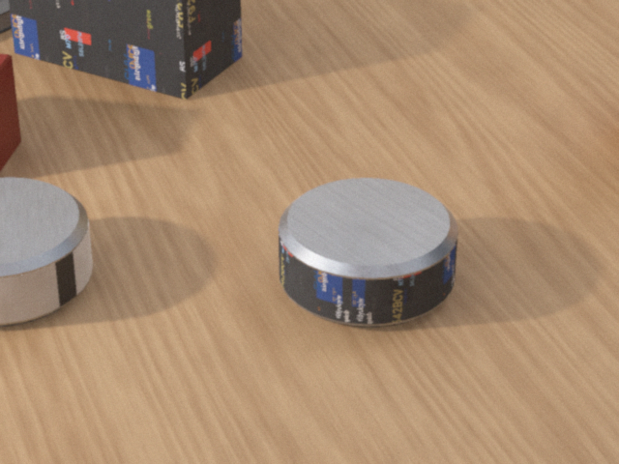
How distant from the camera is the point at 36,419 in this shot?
675mm

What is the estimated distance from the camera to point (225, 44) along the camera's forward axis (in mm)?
940

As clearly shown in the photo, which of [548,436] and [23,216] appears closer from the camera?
[548,436]

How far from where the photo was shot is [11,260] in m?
0.714

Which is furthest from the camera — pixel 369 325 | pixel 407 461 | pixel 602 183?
pixel 602 183

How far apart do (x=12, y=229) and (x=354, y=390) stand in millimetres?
179

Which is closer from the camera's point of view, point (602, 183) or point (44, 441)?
point (44, 441)

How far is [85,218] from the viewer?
749 millimetres

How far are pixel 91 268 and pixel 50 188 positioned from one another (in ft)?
0.146

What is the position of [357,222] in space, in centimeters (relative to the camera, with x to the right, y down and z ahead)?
(2.3, -0.4, 74.1)

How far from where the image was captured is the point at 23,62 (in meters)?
0.957

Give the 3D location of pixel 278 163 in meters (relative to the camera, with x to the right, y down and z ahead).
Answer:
(-0.017, -0.037, 0.856)

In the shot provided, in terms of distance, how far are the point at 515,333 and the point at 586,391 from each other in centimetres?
5.0

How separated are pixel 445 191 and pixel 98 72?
237 millimetres

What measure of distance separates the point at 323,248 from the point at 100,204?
0.153 metres

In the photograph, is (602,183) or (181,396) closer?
(181,396)

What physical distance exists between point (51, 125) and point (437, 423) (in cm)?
32.9

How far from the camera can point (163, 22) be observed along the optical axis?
0.895m

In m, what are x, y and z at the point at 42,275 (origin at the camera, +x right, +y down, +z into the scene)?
(-0.122, 0.020, 0.719)

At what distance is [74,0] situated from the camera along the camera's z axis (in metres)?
0.920

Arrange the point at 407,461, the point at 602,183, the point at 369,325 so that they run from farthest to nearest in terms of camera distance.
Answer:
the point at 602,183 → the point at 369,325 → the point at 407,461

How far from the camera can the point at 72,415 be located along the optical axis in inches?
26.65

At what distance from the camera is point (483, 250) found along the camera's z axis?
785 millimetres
